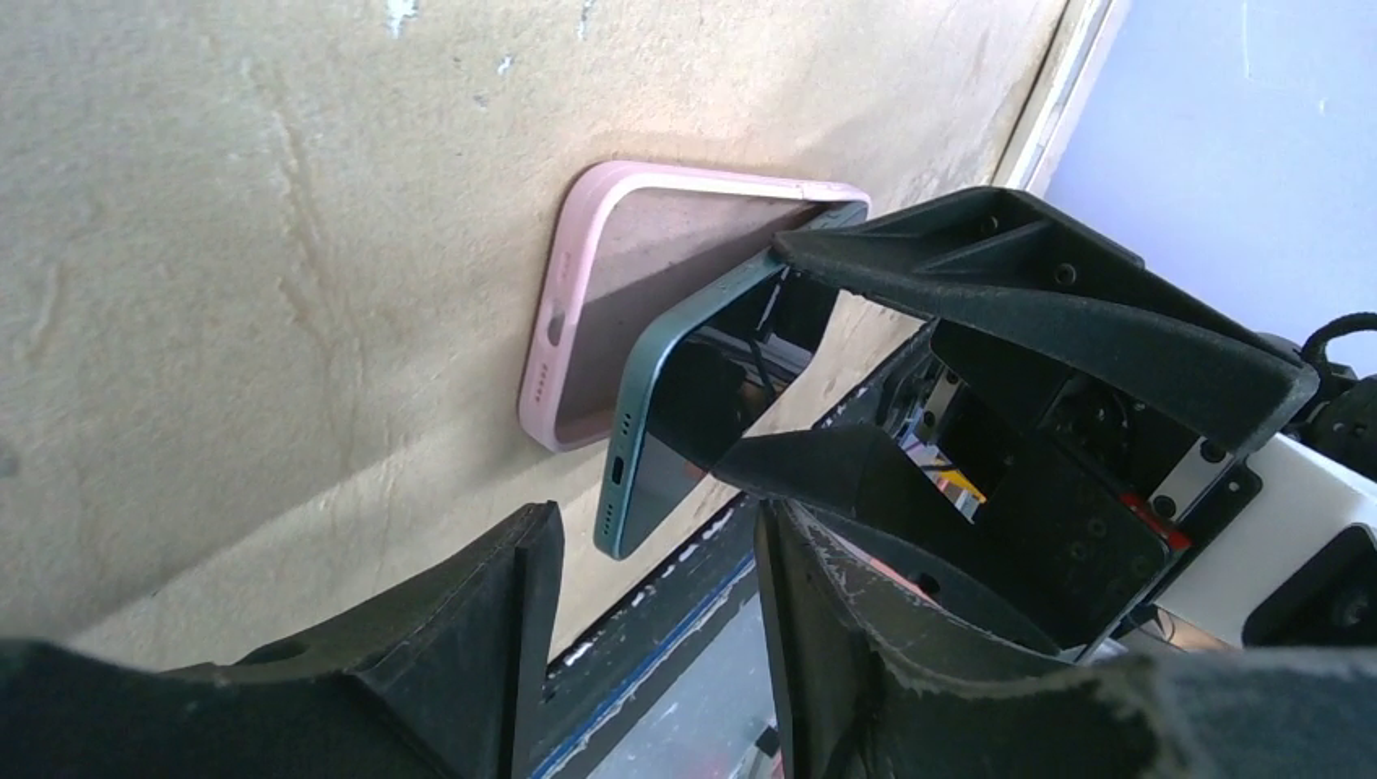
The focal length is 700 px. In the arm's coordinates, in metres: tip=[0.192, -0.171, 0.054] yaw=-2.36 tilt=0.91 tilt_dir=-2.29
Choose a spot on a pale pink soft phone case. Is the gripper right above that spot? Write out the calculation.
Pale pink soft phone case: pixel (661, 226)
Spot straight below the gripper: (501, 407)
Gap right in the image ≈ 0.056 m
Gap up in the image ≈ 0.026 m
Image right, in the arm's axes = (cos(yaw), sin(yaw)) = (cos(-2.36), sin(-2.36)) = (-0.710, -0.704)
Image up, in the arm's axes = (-sin(yaw), cos(yaw)) = (0.704, -0.710)
Move = gap right · image right + gap up · image up = 0.056 · (-0.710, -0.704) + 0.026 · (0.704, -0.710) = (-0.021, -0.058) m
New position = tip + move = (0.192, -0.171) + (-0.021, -0.058) = (0.171, -0.229) m
Distance to move = √((-0.021)² + (-0.058)²) = 0.062 m
Lined up (within 0.02 m)? 0.062 ≥ 0.02, so no
